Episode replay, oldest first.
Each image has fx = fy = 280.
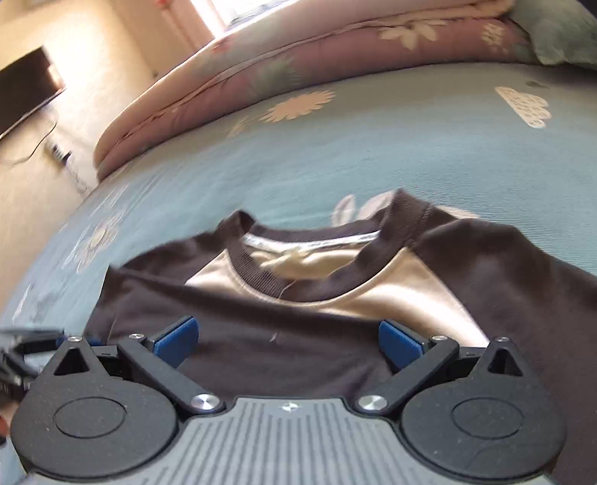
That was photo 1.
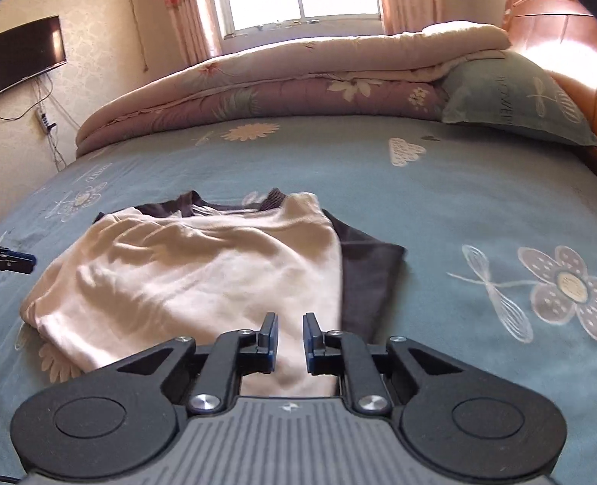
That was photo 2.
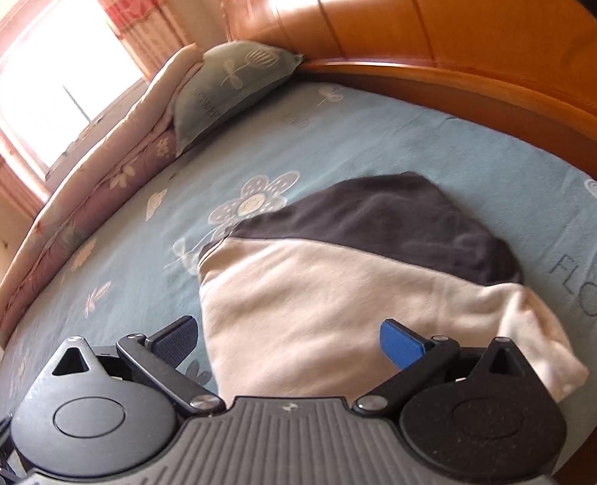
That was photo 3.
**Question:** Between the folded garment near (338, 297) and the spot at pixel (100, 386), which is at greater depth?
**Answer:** The folded garment near (338, 297).

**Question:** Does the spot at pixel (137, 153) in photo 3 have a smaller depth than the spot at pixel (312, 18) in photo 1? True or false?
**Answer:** False.

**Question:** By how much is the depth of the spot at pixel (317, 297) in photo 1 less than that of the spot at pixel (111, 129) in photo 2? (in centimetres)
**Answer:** 82.1 centimeters.

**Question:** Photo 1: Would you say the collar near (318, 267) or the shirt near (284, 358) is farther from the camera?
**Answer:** The collar.

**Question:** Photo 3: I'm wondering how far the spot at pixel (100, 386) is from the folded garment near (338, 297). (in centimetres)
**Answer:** 15.4 centimeters.

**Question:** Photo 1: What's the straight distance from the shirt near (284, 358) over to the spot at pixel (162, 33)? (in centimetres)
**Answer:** 273.4 centimeters.

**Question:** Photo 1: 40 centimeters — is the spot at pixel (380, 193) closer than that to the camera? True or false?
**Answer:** True.

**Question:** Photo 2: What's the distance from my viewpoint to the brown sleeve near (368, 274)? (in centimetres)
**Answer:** 25.2 centimeters.

